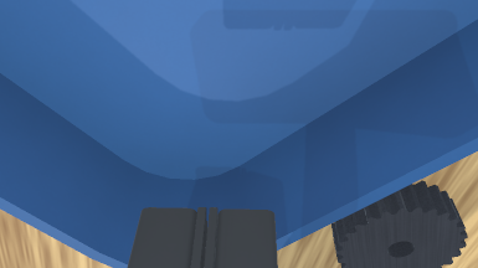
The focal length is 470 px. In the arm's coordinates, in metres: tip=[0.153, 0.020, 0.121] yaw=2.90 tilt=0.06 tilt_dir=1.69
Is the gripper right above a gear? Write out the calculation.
Gear: at (395, 222)
Going straight down, the gripper lands at: (215, 121)
Offset right in the image ≈ 0.066 m
Offset up in the image ≈ -0.039 m
Image right, in the arm's axes = (cos(yaw), sin(yaw)) = (cos(2.90), sin(2.90)) = (-0.971, 0.239)
Image up, in the arm's axes = (-sin(yaw), cos(yaw)) = (-0.239, -0.971)
Move = offset right · image right + offset up · image up = 0.066 · (-0.971, 0.239) + (-0.039) · (-0.239, -0.971) = (-0.055, 0.054) m
New position = tip + move = (0.153, 0.020) + (-0.055, 0.054) = (0.098, 0.074) m
Distance to move = √((-0.055)² + 0.054²) = 0.077 m
Lined up (within 0.02 m)? 0.077 ≥ 0.02, so no
